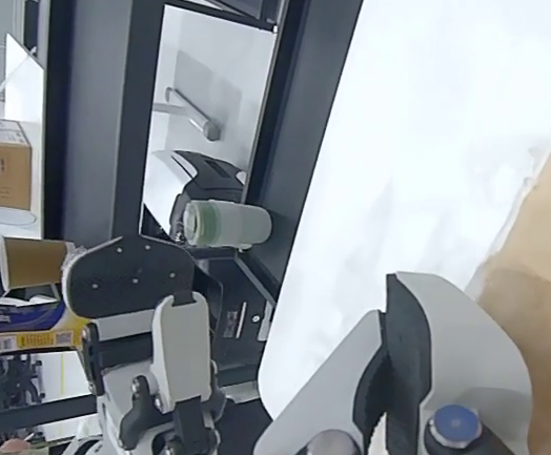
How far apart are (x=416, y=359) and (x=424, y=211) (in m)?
0.28

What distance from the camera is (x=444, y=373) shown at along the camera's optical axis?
85 mm

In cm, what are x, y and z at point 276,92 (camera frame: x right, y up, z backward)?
(-0.1, 24.2, -97.5)

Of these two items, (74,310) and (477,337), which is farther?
(74,310)

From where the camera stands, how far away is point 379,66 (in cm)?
40.0

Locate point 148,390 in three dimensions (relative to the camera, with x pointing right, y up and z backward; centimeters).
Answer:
(-6.3, -8.1, -26.9)

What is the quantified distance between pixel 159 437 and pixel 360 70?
0.30 m

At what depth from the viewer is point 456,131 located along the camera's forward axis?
0.33 m

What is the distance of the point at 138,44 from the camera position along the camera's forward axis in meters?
0.49

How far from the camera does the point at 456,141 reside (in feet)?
1.09

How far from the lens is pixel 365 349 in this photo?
103 mm

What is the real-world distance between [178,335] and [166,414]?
0.04 meters

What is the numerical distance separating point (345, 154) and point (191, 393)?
24.7 centimetres

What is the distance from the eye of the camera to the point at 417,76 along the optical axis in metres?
0.36

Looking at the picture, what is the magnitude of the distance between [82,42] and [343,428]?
2.149 feet

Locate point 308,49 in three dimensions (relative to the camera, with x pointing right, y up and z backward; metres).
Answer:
(0.054, 0.306, -0.918)

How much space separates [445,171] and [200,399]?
0.693ft

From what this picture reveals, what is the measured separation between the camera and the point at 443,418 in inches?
2.98

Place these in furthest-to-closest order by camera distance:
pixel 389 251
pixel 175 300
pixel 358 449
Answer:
pixel 389 251
pixel 175 300
pixel 358 449

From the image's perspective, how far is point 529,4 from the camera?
11.14 inches

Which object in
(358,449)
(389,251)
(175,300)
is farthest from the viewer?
(389,251)

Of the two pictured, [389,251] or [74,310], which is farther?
[389,251]
